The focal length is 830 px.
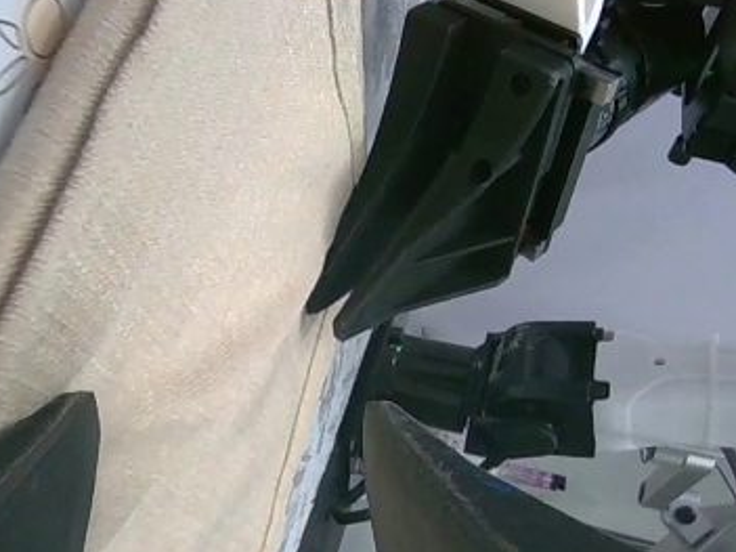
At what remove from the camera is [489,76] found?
1.016 feet

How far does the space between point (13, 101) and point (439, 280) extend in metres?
0.24

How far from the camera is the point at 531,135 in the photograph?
0.999 ft

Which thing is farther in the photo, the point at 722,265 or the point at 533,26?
the point at 722,265

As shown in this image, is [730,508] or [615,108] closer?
[615,108]

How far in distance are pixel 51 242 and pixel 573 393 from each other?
445mm

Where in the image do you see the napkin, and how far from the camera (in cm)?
(145, 221), 16.1 cm

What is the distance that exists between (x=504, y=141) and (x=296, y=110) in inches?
3.39

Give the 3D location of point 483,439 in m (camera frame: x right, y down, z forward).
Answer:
(0.074, 0.107, 0.551)

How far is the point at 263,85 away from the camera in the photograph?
0.703ft

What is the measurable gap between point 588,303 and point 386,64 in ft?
1.68

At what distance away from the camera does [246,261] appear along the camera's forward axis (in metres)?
0.23

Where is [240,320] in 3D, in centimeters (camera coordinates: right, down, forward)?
(-3.7, 1.3, 23.2)

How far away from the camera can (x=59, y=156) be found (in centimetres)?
12.5

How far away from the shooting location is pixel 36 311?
12.5cm

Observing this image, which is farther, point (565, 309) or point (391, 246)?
point (565, 309)

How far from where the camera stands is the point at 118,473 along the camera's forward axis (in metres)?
0.17

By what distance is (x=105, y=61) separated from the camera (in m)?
0.13
